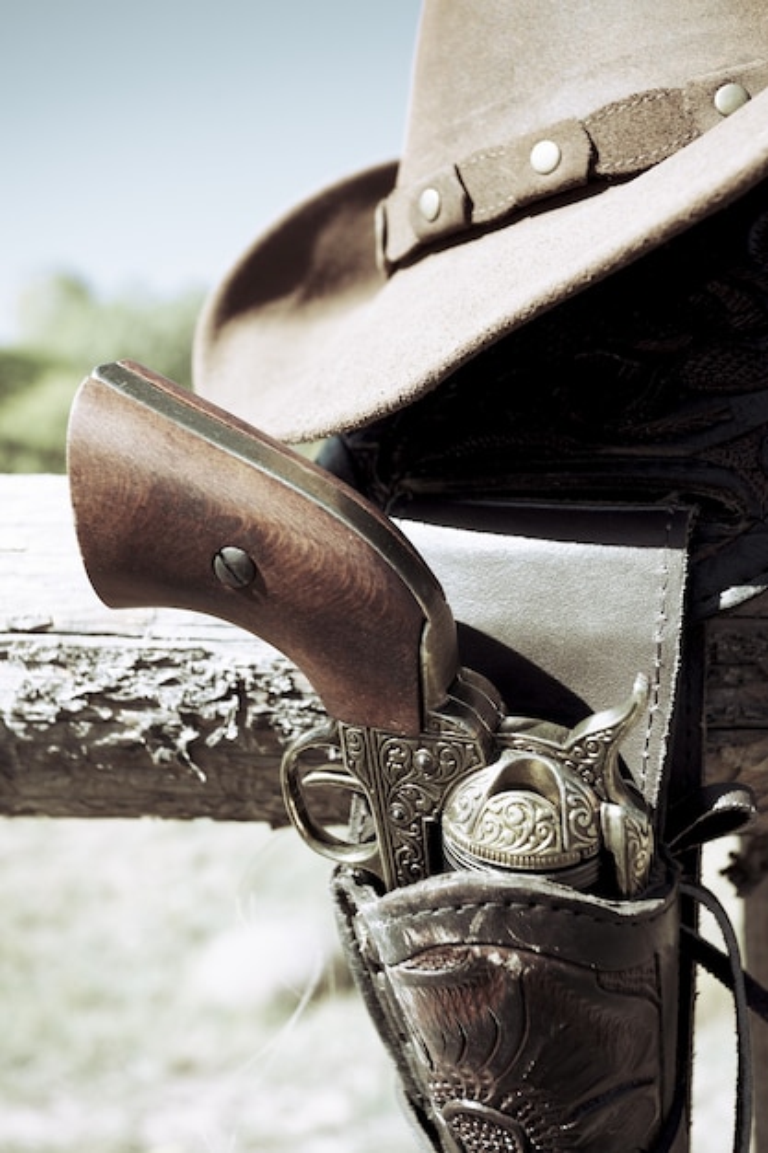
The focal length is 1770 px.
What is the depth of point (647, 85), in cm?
43.6
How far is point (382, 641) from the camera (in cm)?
38.9
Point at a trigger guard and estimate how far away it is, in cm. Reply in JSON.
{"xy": [302, 807], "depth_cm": 41.5}
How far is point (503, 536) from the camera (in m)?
0.426
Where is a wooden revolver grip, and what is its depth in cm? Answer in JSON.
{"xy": [256, 546], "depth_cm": 38.7}
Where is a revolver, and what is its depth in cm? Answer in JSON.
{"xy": [350, 649], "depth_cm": 39.3}
